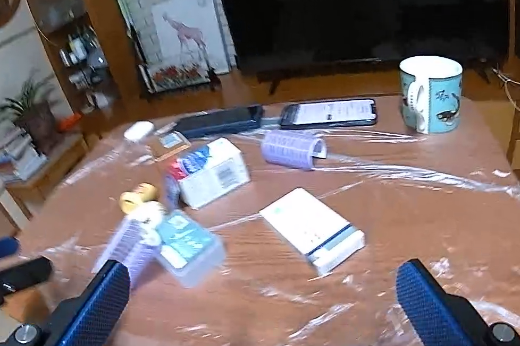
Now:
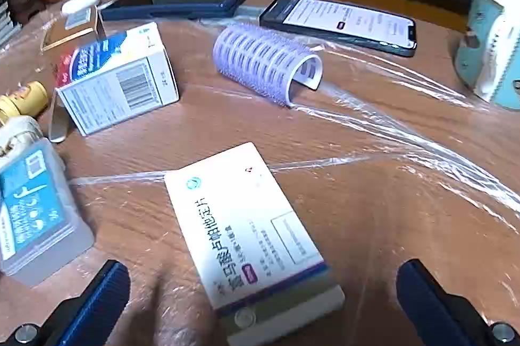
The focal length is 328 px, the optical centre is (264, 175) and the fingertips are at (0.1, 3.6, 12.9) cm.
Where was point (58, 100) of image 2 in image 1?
[175, 189]
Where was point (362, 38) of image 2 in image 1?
[343, 121]
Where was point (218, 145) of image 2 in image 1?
[281, 196]
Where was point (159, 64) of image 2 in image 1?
[238, 161]
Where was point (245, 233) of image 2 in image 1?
[311, 222]
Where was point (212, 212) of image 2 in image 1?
[292, 218]
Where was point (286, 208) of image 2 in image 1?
[327, 209]
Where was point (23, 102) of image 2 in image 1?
[143, 195]
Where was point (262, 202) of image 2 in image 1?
[315, 209]
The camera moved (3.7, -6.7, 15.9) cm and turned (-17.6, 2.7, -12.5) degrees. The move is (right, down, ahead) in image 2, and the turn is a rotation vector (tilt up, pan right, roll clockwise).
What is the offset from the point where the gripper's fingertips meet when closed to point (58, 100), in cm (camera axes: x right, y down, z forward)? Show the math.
Same point in image 1: (175, 189)
Lens distortion: too large to triangulate
Depth by eye: about 19.0 cm
Right of the camera: about -14.3 cm
Down from the camera: about -5.2 cm
From the fingertips = (right, down, depth) - fingertips = (-14.3, -5.2, 19.0) - (0.1, 3.6, 12.9) = (-14.4, -8.8, 6.1) cm
Between the fingers? no
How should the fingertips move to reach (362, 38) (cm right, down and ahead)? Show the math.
Same point in image 1: (343, 121)
Lens distortion: too large to triangulate
Depth by eye: about 25.5 cm
Right of the camera: about 8.4 cm
Down from the camera: about -11.7 cm
From the fingertips = (right, down, depth) - fingertips = (8.4, -11.7, 25.5) - (0.1, 3.6, 12.9) = (8.3, -15.3, 12.6) cm
Between the fingers? no
